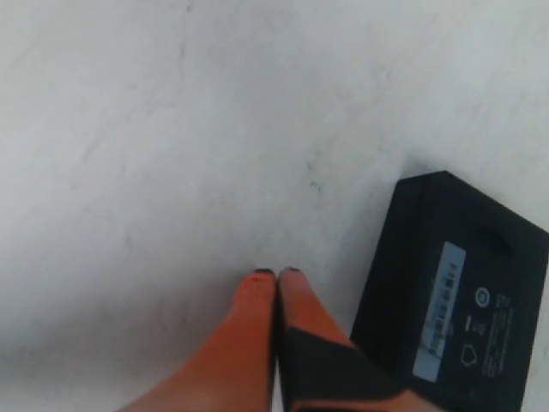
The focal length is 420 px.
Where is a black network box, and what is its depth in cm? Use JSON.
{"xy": [447, 321], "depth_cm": 12.4}
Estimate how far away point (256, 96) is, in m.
0.13
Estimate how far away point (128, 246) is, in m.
0.12
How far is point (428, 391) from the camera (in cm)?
11.8
